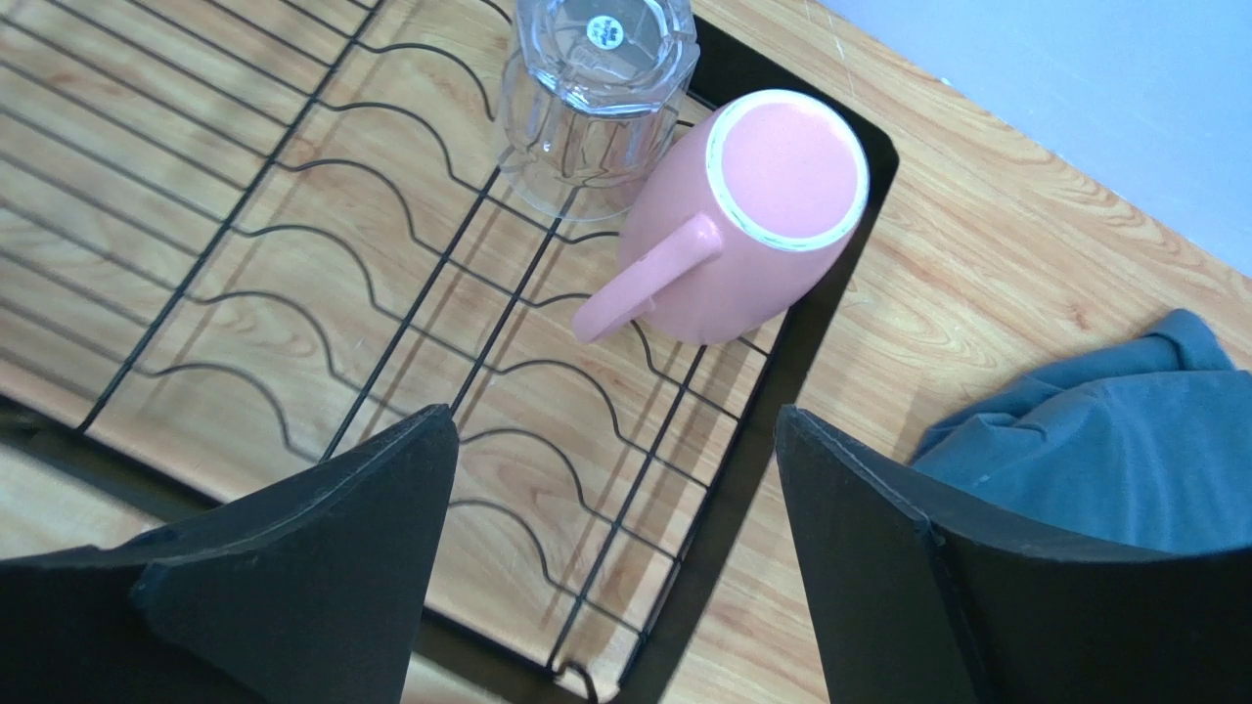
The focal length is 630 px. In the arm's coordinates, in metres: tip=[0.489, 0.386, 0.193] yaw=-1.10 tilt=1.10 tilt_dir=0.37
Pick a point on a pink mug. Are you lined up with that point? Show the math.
Pink mug: at (765, 220)
Spot straight below the gripper: (557, 453)
Error right in the image ≈ 0.056 m
Error up in the image ≈ 0.070 m
Image right, in the arm's axes = (cos(yaw), sin(yaw)) = (cos(-1.10), sin(-1.10)) = (0.454, -0.891)
Image up, in the arm's axes = (-sin(yaw), cos(yaw)) = (0.891, 0.454)
Move = error right × image right + error up × image up = 0.056 × (0.454, -0.891) + 0.070 × (0.891, 0.454) = (0.088, -0.018) m
Target = tip + move = (0.489, 0.386) + (0.088, -0.018) = (0.577, 0.368) m
Length of the move = √(0.088² + (-0.018)²) = 0.090 m
Lined up (within 0.02 m)? 0.090 ≥ 0.02, so no
